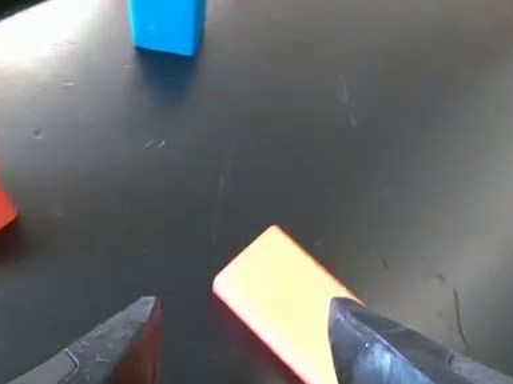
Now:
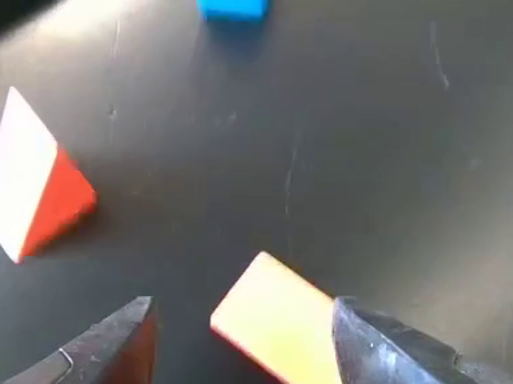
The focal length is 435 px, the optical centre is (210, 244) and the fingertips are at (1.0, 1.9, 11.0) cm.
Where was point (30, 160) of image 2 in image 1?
out of view
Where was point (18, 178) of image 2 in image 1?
out of view
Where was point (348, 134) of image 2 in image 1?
[273, 160]
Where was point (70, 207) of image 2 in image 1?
out of view
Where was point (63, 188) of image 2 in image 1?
out of view
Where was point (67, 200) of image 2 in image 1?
out of view
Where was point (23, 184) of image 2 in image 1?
out of view
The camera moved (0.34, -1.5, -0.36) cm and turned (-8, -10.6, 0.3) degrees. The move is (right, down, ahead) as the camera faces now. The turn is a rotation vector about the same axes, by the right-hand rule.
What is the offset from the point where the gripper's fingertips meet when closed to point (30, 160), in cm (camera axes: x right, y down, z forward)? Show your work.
Same point in image 1: out of view, so can't triangulate
Depth ≈ 14.6 cm
Right of the camera = (x − centre x) × depth ÷ focal length = (30 − 210) × 14.6 ÷ 435 = -6.0 cm
Down from the camera = (y − centre y) × depth ÷ focal length = (160 − 244) × 14.6 ÷ 435 = -2.8 cm
Offset = (right, down, depth) − fingertips = (-6.0, -2.8, 14.6) − (1.0, 1.9, 11.0) = (-7.0, -4.7, 3.6) cm
Between the fingers? no
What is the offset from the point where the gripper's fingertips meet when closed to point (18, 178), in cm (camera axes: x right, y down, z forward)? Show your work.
Same point in image 1: out of view, so can't triangulate
Depth ≈ 15.3 cm
Right of the camera = (x − centre x) × depth ÷ focal length = (18 − 210) × 15.3 ÷ 435 = -6.8 cm
Down from the camera = (y − centre y) × depth ÷ focal length = (178 − 244) × 15.3 ÷ 435 = -2.3 cm
Offset = (right, down, depth) − fingertips = (-6.8, -2.3, 15.3) − (1.0, 1.9, 11.0) = (-7.8, -4.2, 4.3) cm
Between the fingers? no
